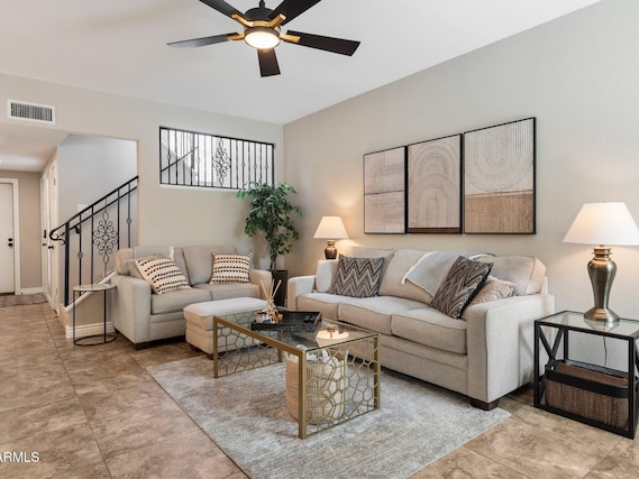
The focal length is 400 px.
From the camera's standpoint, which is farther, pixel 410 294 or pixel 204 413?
pixel 410 294

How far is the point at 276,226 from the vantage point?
524 centimetres

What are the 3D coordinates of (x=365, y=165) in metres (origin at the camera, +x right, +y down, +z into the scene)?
(0.52, -0.83, 4.49)

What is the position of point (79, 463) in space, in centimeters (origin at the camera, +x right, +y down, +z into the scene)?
(-114, 106, 189)

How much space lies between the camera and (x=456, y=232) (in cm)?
359

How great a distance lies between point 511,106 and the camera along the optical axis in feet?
10.5

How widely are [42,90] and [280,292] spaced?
3.37 m

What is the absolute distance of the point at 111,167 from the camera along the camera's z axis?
541cm

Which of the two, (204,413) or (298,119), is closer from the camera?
(204,413)

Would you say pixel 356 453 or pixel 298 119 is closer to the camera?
pixel 356 453

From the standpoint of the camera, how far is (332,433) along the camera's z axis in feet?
7.06

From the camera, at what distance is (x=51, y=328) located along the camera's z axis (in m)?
4.59

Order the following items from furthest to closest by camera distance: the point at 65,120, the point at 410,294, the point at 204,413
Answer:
1. the point at 65,120
2. the point at 410,294
3. the point at 204,413

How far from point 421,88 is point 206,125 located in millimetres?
2748

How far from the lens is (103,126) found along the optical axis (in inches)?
171

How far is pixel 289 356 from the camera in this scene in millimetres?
2384

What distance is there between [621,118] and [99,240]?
566cm

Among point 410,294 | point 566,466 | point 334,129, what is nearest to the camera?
point 566,466

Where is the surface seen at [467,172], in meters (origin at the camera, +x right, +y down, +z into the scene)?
(1.29, -0.59, 3.48)

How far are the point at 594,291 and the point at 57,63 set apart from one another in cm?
464

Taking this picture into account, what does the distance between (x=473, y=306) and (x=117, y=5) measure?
9.97ft

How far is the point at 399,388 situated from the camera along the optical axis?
2.76 metres

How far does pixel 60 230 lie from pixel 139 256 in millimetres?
1535
